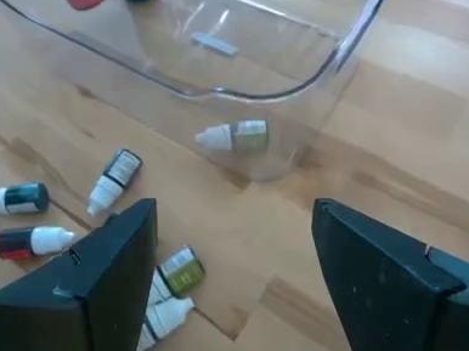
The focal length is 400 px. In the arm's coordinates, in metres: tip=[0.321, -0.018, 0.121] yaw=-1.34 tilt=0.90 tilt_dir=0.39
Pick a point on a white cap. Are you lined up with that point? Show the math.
White cap: pixel (214, 137)
Going straight down, the gripper lands at: (271, 305)
Error right in the image: about -0.029 m
Error up in the image: about 0.102 m
Image right, in the arm's axes = (cos(yaw), sin(yaw)) = (cos(-1.34), sin(-1.34)) = (0.229, -0.973)
Image up, in the arm's axes = (-sin(yaw), cos(yaw)) = (0.973, 0.229)
Move = error right * image right + error up * image up = -0.029 * (0.229, -0.973) + 0.102 * (0.973, 0.229) = (0.093, 0.052) m
New position = tip + move = (0.321, -0.018) + (0.093, 0.052) = (0.414, 0.034) m
Distance to move = sqrt(0.093^2 + 0.052^2) = 0.107 m
Lined up (within 0.02 m)? 0.107 >= 0.02, so no
